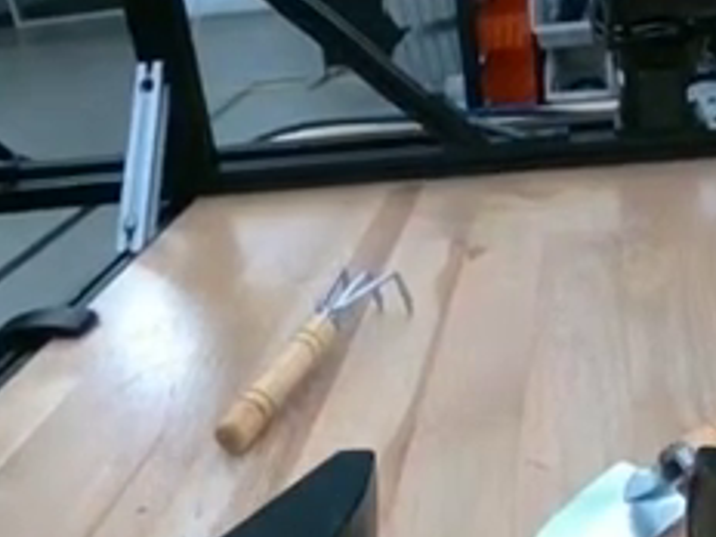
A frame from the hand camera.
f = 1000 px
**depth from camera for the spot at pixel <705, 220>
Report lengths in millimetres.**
About 605 millimetres from the camera.

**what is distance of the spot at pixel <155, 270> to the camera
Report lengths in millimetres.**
I'd say 676 millimetres.

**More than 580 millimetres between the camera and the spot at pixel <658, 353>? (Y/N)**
N.

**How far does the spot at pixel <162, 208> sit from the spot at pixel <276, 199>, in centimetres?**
8.6 centimetres

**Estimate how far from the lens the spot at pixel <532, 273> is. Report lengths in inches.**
Approximately 22.5 inches.

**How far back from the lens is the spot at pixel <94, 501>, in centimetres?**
Roughly 42.3 centimetres from the viewpoint.

